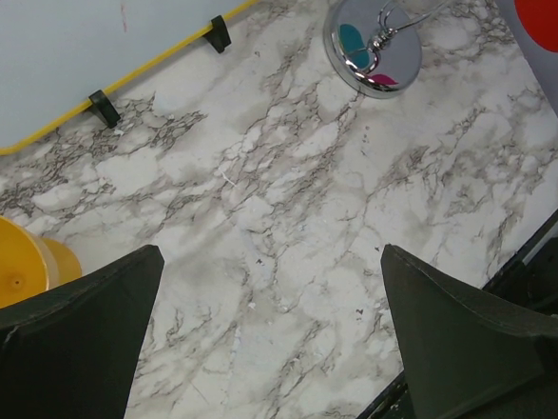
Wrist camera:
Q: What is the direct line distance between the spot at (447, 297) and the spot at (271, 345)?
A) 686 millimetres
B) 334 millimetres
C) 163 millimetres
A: B
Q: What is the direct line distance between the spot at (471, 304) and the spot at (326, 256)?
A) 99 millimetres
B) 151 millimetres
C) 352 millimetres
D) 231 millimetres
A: C
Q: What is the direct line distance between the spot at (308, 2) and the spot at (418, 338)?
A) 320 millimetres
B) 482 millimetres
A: B
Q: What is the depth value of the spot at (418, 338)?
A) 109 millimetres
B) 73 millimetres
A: A
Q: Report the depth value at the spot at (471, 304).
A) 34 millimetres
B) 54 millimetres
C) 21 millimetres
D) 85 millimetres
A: D
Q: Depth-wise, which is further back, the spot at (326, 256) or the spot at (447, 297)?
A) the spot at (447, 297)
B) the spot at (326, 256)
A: B
